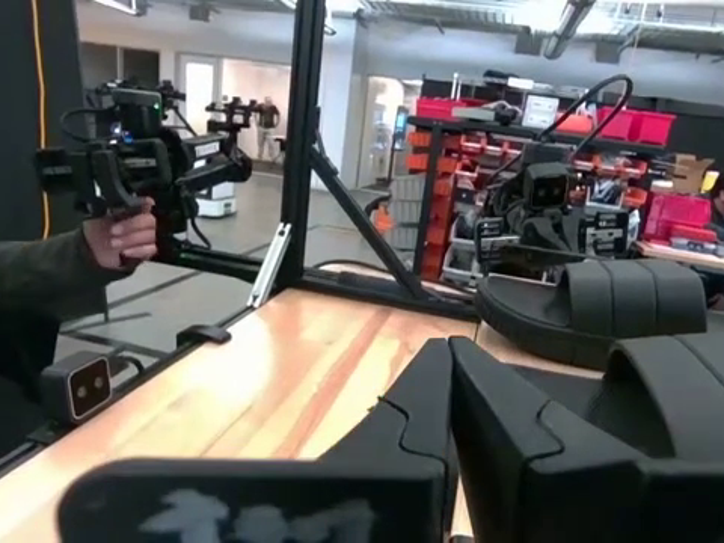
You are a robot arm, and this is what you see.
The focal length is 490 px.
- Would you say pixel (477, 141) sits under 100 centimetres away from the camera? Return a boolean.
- false
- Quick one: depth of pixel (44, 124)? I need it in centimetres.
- about 204.3 centimetres
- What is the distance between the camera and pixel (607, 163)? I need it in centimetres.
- about 199.7 centimetres
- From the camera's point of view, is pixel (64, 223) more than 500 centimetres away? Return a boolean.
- false
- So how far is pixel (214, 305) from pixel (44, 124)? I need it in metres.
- about 1.171 metres
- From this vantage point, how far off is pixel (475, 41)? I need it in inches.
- about 176.4 inches
